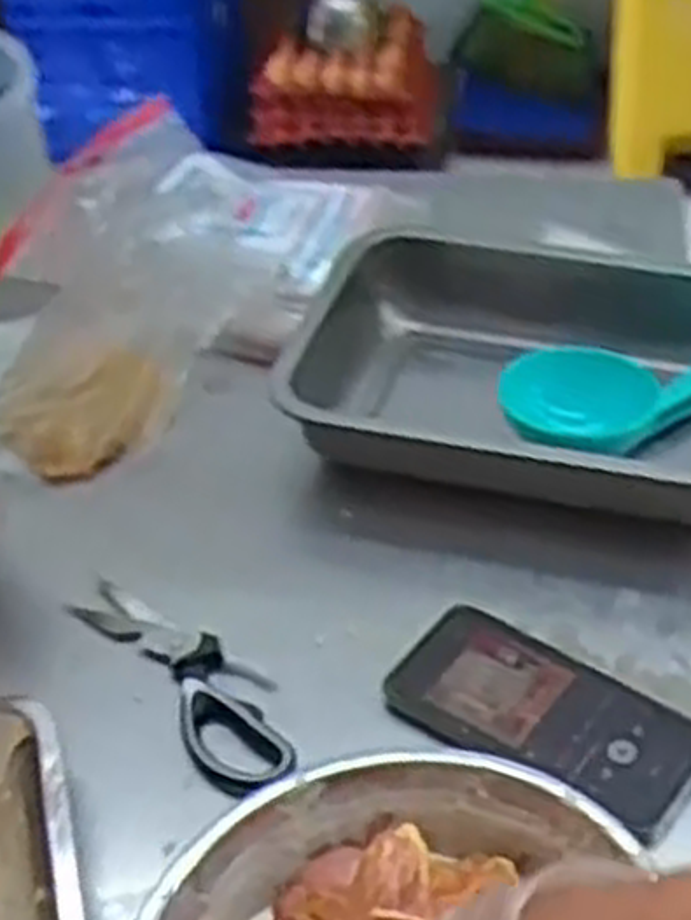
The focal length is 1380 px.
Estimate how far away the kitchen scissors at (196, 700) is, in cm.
76.3
